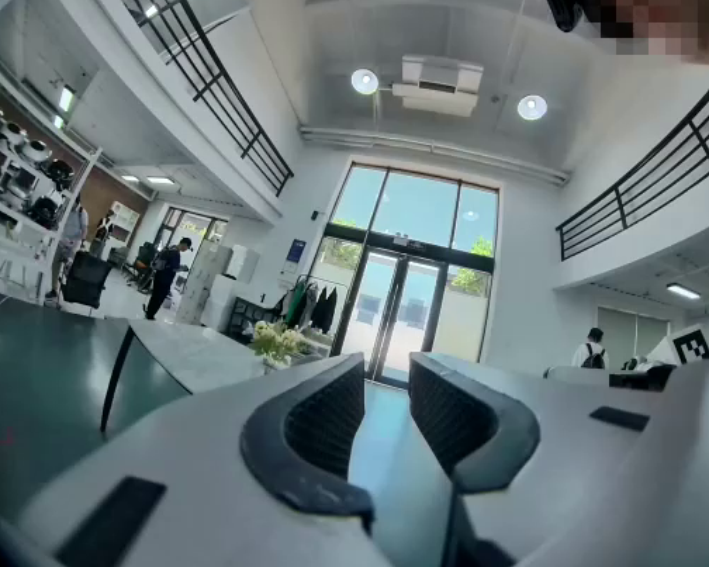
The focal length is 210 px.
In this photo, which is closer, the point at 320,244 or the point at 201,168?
the point at 201,168

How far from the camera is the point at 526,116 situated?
2325 millimetres

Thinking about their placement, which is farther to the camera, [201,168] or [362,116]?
[362,116]

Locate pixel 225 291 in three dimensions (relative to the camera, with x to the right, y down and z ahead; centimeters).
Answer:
(-249.1, 21.2, 394.5)

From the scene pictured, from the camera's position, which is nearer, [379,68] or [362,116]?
[379,68]

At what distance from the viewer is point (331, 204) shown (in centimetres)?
446.4

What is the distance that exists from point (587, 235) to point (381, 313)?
4386mm

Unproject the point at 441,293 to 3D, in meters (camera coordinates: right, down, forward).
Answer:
(1.678, 0.222, 3.946)

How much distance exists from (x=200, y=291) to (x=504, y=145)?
300.34 inches

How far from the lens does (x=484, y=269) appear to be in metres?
3.785

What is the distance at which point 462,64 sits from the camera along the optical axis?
2.192 meters

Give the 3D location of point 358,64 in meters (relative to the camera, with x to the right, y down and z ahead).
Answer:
(-0.128, -4.763, 3.237)

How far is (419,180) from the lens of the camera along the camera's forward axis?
4527 millimetres

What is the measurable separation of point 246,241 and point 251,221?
0.505 m

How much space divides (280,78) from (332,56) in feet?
4.263

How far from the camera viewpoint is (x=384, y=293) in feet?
13.811

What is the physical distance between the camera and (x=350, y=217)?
4.684m

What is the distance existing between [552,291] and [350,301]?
4.139 m

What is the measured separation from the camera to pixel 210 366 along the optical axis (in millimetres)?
940

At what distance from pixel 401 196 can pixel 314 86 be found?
355.4 centimetres

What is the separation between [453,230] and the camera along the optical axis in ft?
13.372
